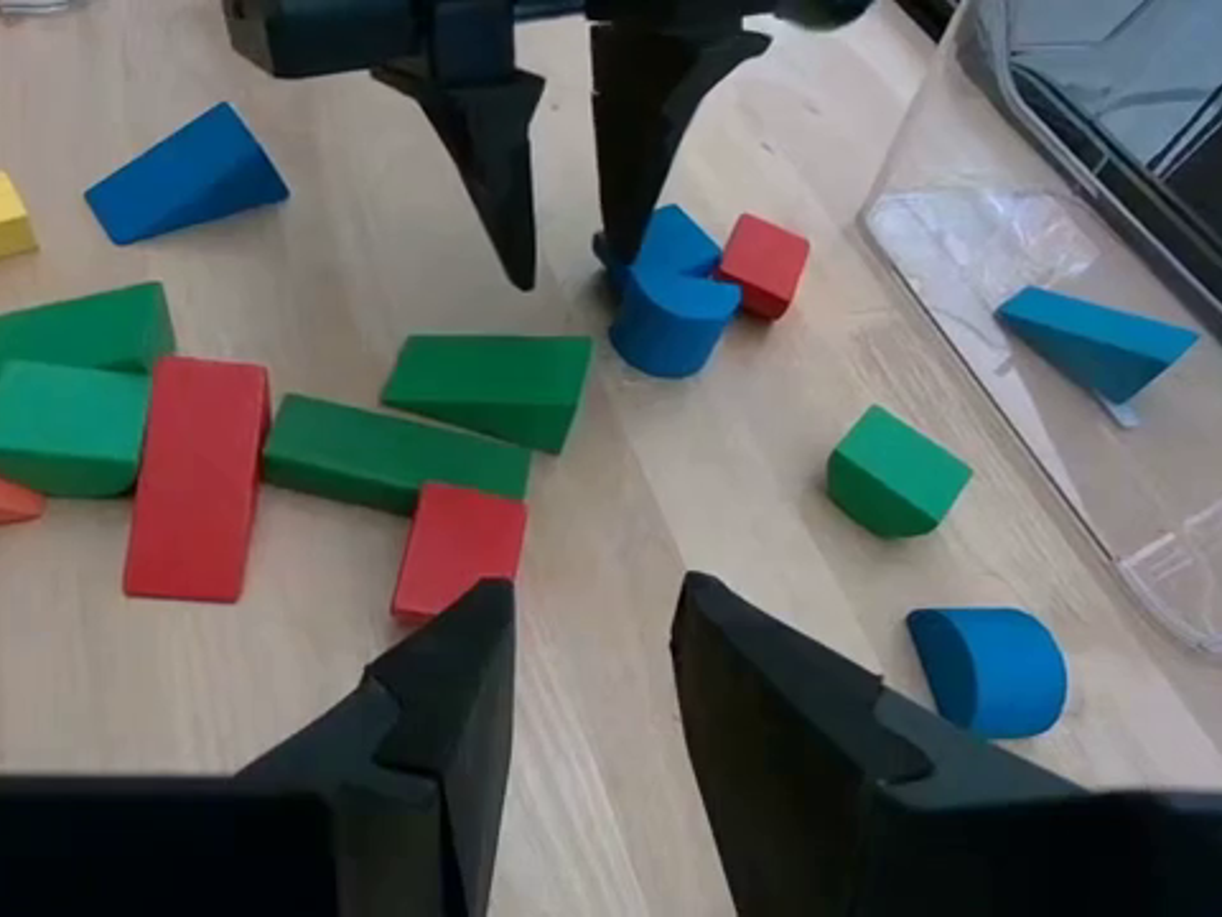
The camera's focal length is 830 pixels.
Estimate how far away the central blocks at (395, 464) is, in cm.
23.6
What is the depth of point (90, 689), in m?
0.199
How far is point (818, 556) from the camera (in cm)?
26.0
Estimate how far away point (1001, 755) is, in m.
0.063
